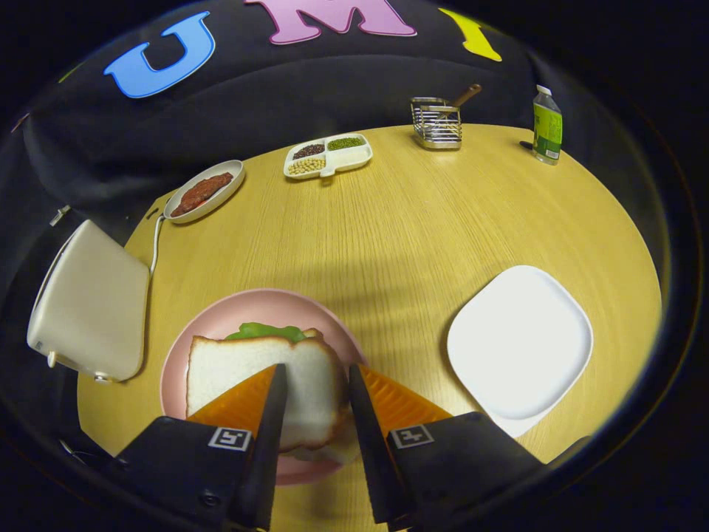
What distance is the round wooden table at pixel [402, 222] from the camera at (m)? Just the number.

0.273

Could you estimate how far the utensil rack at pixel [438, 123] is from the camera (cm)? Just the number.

32.9

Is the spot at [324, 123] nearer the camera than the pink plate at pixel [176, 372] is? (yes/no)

No.

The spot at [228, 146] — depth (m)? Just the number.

0.488

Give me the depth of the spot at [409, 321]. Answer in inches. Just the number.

7.9

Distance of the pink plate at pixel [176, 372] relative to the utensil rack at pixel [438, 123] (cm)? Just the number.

52.6

